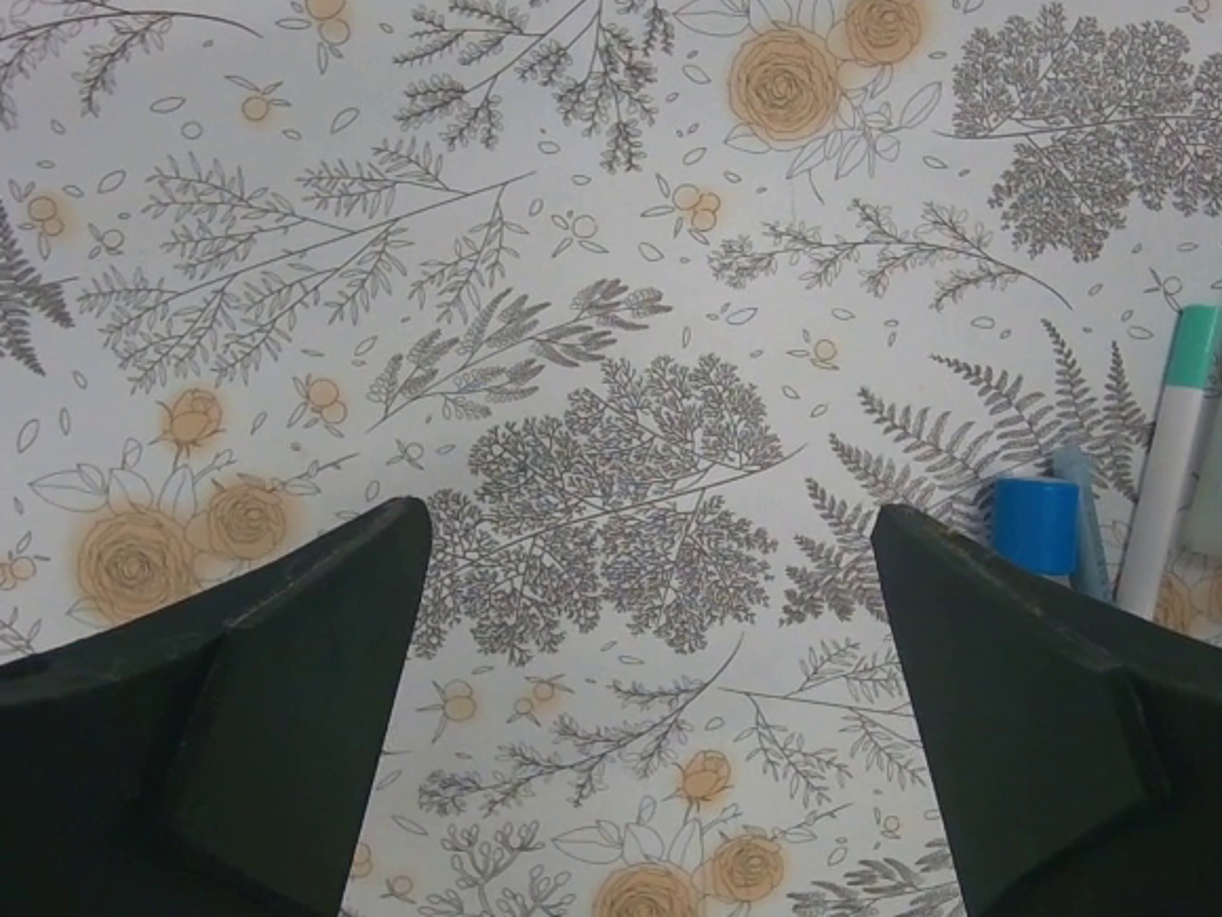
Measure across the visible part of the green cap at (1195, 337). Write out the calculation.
True span ≈ 2.9 cm
Edges: (1183, 386), (1204, 307)
Span in the image = √((1204 − 1183)² + (386 − 307)²) = 82 px
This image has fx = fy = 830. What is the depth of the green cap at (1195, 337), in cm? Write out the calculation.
Distance from the camera = focal length × true span / span in the image = 830 × 2.9 / 82 = 29.4 cm
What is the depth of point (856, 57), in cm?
28.7
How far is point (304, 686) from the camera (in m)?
0.10
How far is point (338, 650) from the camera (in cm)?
10.9
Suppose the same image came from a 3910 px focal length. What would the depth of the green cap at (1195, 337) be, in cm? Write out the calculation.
Distance from the camera = focal length × true span / span in the image = 3910 × 2.9 / 82 = 138.3 cm
